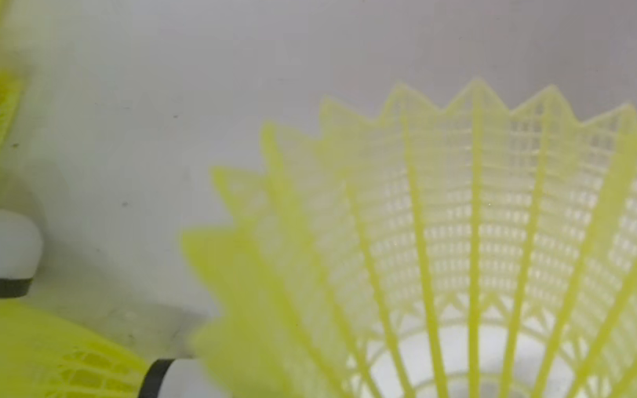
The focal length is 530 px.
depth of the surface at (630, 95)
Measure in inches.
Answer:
The surface at (630, 95) sits about 5.2 in away.
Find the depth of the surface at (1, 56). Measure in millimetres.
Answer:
The depth is 216 mm.
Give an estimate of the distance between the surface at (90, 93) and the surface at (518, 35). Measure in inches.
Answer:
approx 5.7 in
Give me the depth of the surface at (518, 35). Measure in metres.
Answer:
About 0.143 m.
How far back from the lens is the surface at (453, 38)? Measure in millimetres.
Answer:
The camera is 150 mm from the surface at (453, 38).
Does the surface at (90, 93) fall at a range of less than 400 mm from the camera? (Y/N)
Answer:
Y
